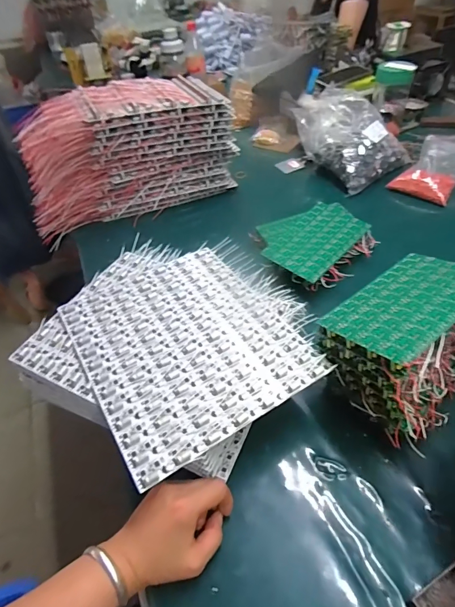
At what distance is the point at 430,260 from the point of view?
0.48 m

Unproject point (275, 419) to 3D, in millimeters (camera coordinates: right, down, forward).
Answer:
(60, 145, 470)

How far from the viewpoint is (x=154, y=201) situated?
32.58 inches

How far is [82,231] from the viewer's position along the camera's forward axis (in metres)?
0.80

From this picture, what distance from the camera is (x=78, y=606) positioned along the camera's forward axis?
1.023 feet

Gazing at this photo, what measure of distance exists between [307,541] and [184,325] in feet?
0.90

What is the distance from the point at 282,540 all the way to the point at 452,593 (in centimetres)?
15.8

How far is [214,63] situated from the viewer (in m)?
1.58

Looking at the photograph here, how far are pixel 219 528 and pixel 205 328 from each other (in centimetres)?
22.3

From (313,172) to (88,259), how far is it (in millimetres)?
618

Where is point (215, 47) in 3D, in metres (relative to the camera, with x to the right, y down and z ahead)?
(-0.049, -1.069, 1.572)

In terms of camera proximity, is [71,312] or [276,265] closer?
[71,312]

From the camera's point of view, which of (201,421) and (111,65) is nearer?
(201,421)

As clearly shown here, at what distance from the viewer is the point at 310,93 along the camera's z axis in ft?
3.38

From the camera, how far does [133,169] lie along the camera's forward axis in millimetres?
773

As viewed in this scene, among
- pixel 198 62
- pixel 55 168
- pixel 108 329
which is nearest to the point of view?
pixel 108 329

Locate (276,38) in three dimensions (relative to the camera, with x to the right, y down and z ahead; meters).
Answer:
(0.151, -0.827, 1.172)

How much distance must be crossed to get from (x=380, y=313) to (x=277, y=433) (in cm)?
18.9

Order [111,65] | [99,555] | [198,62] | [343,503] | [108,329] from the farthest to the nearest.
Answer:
[111,65] > [198,62] > [108,329] > [343,503] > [99,555]

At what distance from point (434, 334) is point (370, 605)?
0.26 meters

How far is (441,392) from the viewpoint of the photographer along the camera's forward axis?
1.421 ft

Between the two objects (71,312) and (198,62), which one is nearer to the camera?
(71,312)

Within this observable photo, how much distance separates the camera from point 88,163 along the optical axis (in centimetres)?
73.7
